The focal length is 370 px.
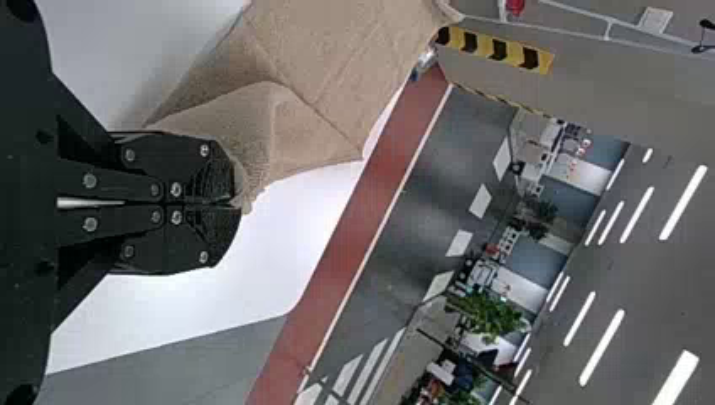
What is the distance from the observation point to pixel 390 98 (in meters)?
0.686

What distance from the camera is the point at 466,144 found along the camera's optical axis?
4.539 m

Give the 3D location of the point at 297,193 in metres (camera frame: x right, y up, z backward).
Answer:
(-0.104, 0.012, -0.584)

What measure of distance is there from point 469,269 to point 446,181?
19.286ft

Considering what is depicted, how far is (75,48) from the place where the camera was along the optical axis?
29.6 centimetres

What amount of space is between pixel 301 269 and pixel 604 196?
47.783ft

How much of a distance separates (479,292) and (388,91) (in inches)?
380.88

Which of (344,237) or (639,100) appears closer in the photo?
(639,100)

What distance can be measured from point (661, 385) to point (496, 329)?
212.31 inches

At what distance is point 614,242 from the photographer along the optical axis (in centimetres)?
816.7

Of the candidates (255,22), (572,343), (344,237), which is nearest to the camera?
(255,22)

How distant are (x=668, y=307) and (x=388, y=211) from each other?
11.307 ft

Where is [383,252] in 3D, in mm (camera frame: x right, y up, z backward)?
(208, -515, -3675)

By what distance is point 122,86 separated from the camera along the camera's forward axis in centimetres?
33.5

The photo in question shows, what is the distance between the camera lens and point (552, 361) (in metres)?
8.090

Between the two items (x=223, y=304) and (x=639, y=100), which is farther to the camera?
(x=639, y=100)

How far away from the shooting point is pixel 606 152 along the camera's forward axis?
487.75 inches

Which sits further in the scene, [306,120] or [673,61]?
[673,61]

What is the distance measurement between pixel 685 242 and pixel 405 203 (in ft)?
12.331

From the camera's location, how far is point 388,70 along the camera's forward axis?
639 millimetres

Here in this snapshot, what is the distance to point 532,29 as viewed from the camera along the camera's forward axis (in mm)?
2068

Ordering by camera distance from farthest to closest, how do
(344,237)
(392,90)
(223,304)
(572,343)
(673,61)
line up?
(572,343)
(344,237)
(673,61)
(392,90)
(223,304)

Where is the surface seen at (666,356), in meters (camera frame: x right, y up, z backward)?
(2.992, -1.536, -3.574)
